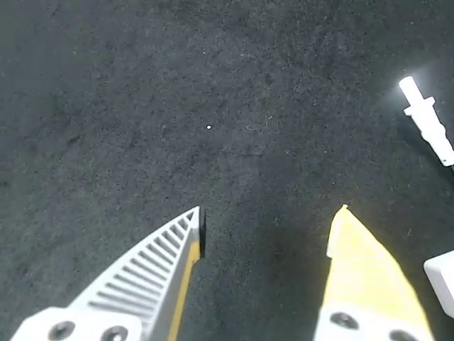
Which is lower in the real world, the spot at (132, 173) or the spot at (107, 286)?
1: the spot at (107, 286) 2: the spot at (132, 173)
2
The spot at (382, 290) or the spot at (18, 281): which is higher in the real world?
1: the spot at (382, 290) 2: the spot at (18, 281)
1
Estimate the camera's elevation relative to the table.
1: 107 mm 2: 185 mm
2
